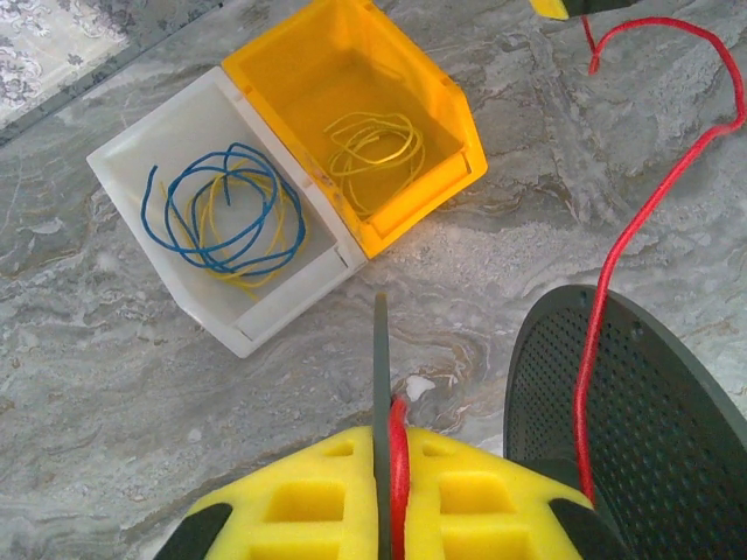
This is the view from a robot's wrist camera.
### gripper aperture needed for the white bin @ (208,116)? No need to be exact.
about 12 centimetres

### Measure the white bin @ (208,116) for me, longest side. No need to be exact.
about 19 centimetres

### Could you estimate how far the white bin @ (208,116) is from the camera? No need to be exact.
about 36 centimetres

